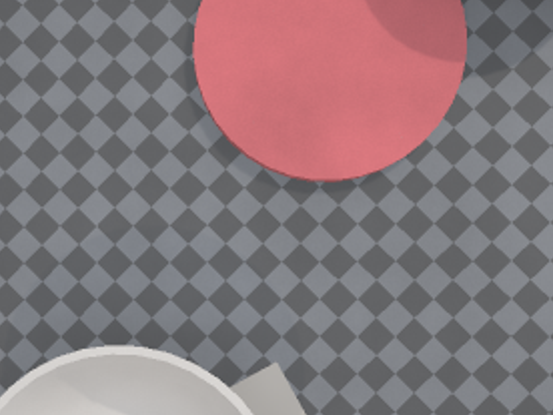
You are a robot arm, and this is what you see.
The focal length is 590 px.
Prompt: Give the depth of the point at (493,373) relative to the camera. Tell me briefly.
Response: Roughly 22.6 cm from the viewpoint.

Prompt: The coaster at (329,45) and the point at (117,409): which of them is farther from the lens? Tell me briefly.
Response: That's the coaster at (329,45).

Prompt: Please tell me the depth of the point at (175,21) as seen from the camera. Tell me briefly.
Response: About 23.0 cm.

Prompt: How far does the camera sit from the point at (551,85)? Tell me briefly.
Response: Somewhere near 24.5 cm.

